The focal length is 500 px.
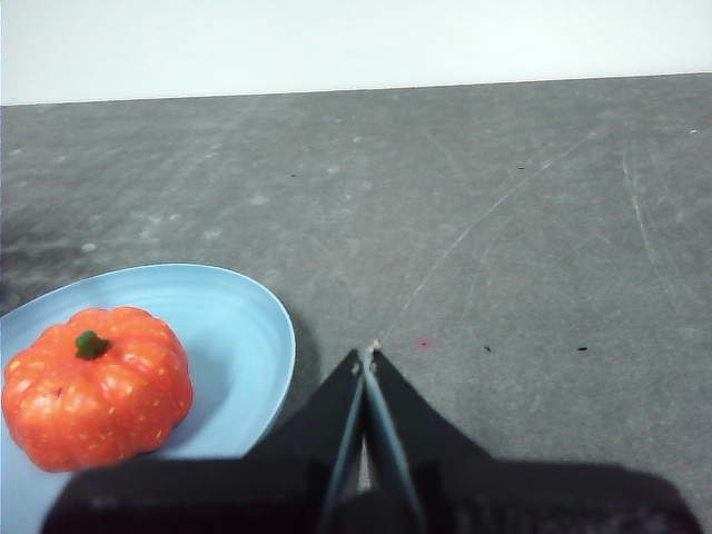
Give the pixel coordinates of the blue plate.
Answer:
(250, 323)

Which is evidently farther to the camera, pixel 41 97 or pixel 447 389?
pixel 41 97

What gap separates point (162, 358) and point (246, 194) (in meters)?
0.270

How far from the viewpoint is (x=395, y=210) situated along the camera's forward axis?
433 mm

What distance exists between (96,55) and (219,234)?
1.663 feet

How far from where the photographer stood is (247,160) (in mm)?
543

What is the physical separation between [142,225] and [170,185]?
0.077 meters

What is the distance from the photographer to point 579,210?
1.343ft

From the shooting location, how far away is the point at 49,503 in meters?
0.227

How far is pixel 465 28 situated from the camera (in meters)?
0.674

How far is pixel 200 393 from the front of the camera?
279mm

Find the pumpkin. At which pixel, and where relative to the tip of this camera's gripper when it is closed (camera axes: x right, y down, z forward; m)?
(96, 384), offset (-0.115, 0.025, 0.082)

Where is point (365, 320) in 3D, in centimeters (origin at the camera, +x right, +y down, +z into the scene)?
(0.0, 3.6, 32.2)

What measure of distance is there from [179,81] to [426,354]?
0.644 m

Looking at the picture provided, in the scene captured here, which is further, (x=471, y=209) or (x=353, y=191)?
(x=353, y=191)

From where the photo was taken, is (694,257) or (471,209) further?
(471,209)

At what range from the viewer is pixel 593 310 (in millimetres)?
313

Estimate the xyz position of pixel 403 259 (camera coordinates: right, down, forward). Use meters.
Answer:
(0.029, -0.004, 0.373)

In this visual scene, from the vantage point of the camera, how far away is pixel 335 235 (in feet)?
1.336
